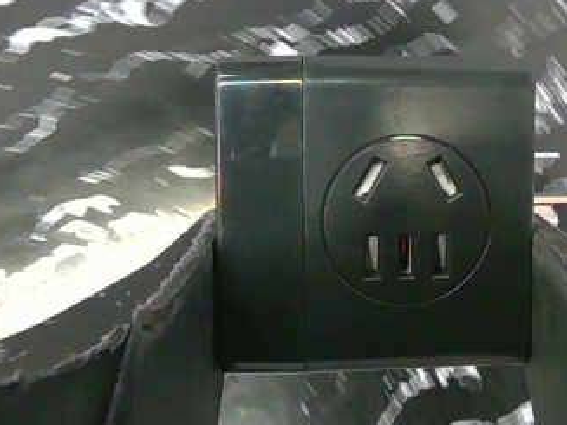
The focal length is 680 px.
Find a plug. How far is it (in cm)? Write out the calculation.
Location: (377, 176)
Opposite edges: (219, 213), (531, 213)
Span in pixels = 531 − 219 = 312 px
True span ≈ 5.8 cm
Depth = focal length × true span / span in pixels = 680 × 5.8 / 312 = 12.6 cm
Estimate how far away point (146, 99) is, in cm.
36.2
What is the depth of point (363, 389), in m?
0.314
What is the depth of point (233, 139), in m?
0.125
